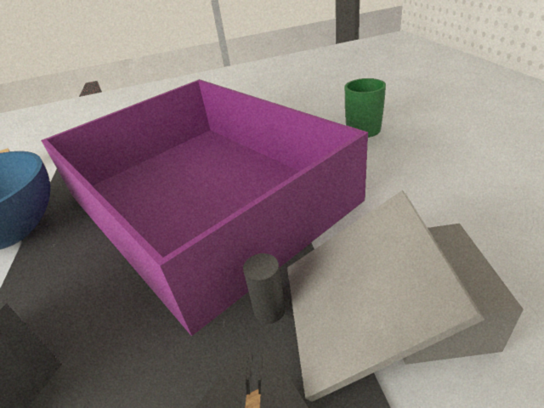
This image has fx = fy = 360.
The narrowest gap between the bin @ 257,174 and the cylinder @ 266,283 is 13 millimetres.
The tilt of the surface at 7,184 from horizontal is 62 degrees.
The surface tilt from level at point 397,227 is 36 degrees.
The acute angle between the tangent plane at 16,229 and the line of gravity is 32 degrees.
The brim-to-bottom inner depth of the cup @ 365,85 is 56 millimetres.
